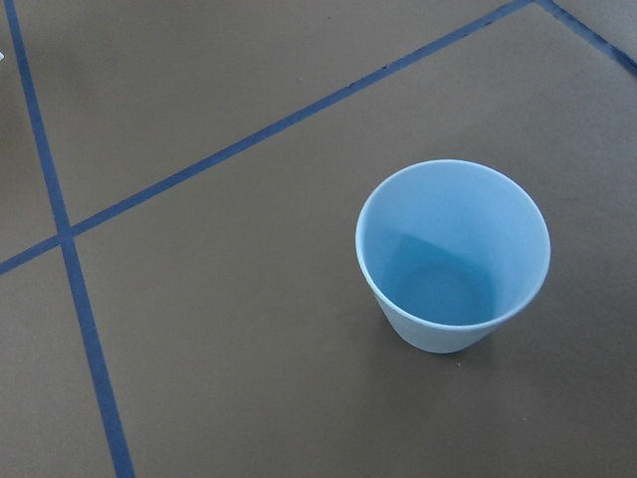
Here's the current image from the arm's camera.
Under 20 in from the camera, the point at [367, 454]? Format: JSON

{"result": true}

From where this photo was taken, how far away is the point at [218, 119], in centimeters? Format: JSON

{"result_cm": 35.6}

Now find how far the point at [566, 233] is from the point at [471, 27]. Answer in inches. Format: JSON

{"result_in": 7.3}

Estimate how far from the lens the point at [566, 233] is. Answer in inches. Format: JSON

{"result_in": 10.6}

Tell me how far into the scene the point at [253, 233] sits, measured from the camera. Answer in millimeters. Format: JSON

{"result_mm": 305}

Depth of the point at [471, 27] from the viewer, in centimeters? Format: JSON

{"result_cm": 35.6}

